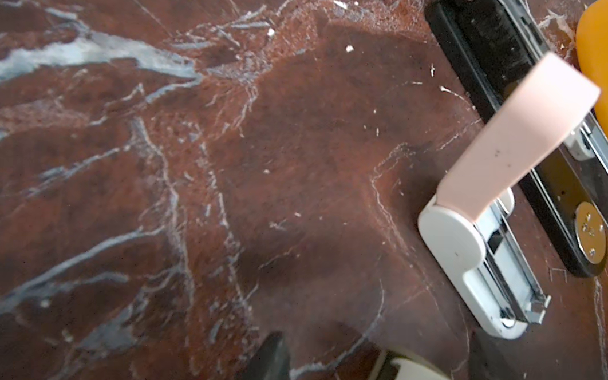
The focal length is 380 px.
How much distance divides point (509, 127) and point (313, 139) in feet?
0.209

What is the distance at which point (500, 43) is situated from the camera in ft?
0.484

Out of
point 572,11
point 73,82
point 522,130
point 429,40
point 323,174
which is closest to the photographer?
point 522,130

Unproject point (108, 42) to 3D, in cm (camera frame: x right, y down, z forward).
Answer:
(-5.1, -3.7, 11.0)

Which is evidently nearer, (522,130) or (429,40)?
(522,130)

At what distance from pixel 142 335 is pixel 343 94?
0.088m

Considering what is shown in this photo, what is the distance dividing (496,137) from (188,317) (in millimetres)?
91

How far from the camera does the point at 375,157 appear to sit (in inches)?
5.53

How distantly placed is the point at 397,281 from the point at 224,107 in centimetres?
7.9

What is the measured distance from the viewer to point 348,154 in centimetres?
13.6

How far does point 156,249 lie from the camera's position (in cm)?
10.9

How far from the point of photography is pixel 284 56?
0.429 feet

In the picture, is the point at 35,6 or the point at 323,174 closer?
the point at 35,6

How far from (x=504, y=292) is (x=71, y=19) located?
0.513 feet

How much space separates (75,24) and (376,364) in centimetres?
12.4

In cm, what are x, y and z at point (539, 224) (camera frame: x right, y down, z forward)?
(11.5, 1.7, 17.5)

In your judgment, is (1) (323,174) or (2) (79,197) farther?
(1) (323,174)

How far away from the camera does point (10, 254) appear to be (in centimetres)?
9.9

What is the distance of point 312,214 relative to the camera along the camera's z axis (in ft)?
0.419

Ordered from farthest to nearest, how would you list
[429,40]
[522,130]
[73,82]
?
[429,40] → [73,82] → [522,130]

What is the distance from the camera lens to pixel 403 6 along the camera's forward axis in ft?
0.515

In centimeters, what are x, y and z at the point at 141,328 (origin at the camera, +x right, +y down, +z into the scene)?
(-3.7, 3.0, 10.7)

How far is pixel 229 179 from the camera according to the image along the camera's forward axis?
119 millimetres
